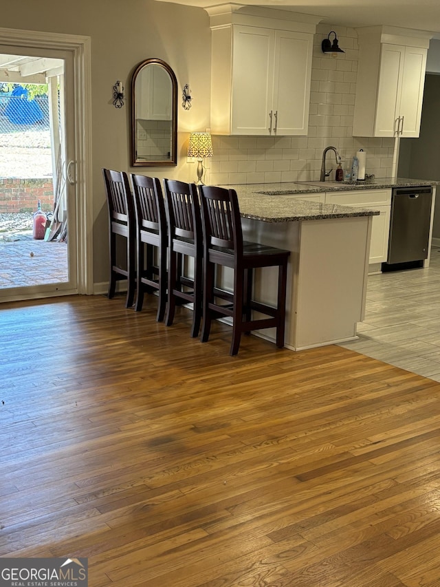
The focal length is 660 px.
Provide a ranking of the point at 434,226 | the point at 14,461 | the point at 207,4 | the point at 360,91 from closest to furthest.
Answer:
the point at 14,461 < the point at 207,4 < the point at 360,91 < the point at 434,226

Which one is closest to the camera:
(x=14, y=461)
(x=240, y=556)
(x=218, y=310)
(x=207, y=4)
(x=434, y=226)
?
(x=240, y=556)

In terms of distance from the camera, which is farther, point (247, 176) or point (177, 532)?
point (247, 176)

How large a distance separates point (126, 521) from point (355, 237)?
108 inches

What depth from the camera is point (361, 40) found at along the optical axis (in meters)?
6.92

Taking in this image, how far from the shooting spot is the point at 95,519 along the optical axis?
7.98ft

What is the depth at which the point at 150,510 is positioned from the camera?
2.50m

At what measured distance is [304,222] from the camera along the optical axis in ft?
13.9

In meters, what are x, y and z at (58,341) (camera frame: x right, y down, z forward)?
(-1.09, 0.33, 4.47)

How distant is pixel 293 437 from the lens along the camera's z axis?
316 cm

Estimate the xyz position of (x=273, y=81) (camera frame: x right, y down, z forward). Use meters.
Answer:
(0.50, -1.98, 6.17)

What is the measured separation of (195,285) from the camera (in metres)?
4.61

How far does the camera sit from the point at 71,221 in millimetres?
5680

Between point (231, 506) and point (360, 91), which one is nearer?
point (231, 506)

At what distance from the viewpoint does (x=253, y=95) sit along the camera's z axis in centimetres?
608

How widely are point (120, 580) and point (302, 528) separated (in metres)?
0.69

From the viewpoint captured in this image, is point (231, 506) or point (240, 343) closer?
point (231, 506)

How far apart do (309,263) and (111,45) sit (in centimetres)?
264

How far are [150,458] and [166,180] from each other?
7.68 feet

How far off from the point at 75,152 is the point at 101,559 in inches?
158

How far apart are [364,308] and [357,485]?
84.3 inches

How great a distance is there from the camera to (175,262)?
488cm

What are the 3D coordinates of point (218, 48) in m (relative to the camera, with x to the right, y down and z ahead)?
(-0.01, -2.20, 5.95)
